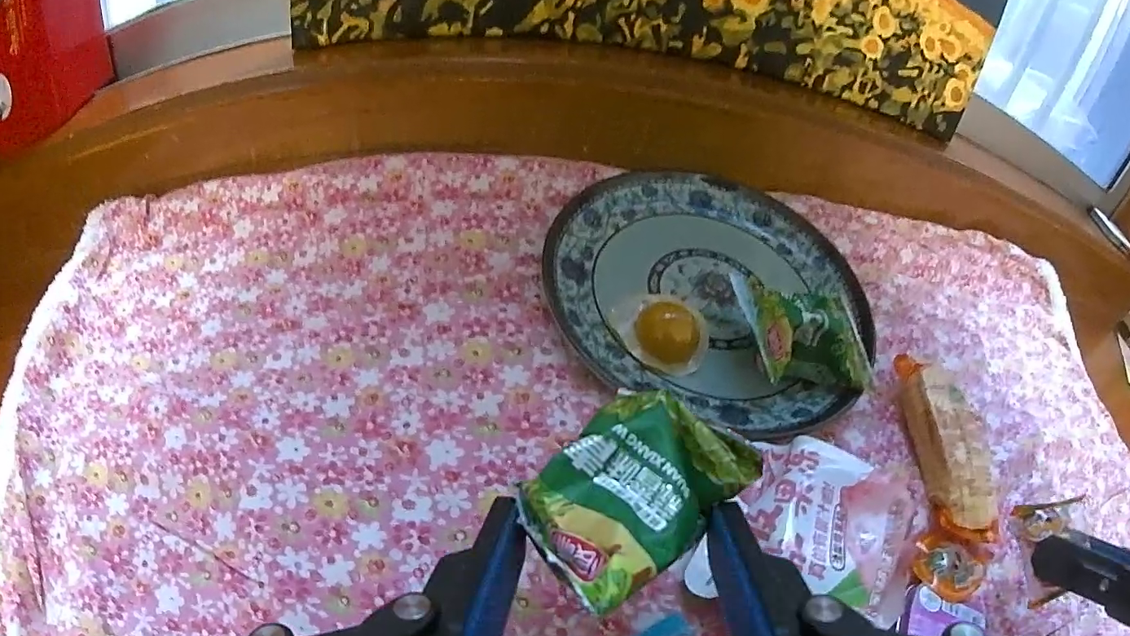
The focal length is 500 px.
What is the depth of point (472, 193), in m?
0.246
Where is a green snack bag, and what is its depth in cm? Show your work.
Pixel: (626, 497)
Edges: (582, 433), (690, 548)
Span in pixels = sqrt((690 - 582)^2 + (548 - 433)^2) = 158 px
Actual span: about 3.5 cm
Distance = focal length * actual span / span in pixels = 500 * 3.5 / 158 = 11.1 cm
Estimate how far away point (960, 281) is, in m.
0.321
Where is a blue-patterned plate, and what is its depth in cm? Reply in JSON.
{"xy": [639, 232], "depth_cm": 26.6}
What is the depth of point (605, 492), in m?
0.105
